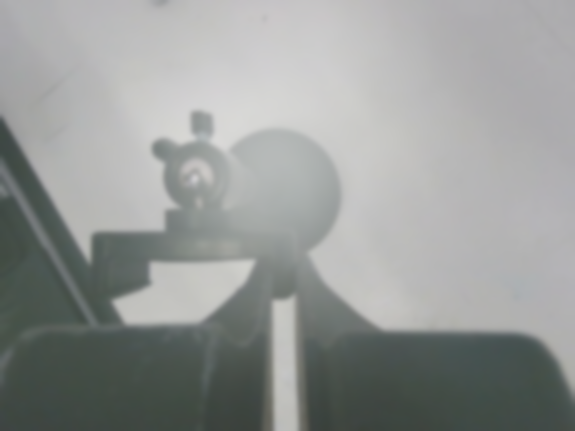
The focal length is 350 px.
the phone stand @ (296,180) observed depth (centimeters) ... 29.6
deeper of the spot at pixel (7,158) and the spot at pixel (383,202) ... spot at pixel (7,158)
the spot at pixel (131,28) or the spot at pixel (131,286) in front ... spot at pixel (131,286)
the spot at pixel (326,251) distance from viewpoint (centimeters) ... 30.1
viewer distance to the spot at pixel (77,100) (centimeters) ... 34.4
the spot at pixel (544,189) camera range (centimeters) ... 27.4
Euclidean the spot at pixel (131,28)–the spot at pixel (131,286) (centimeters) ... 31.5
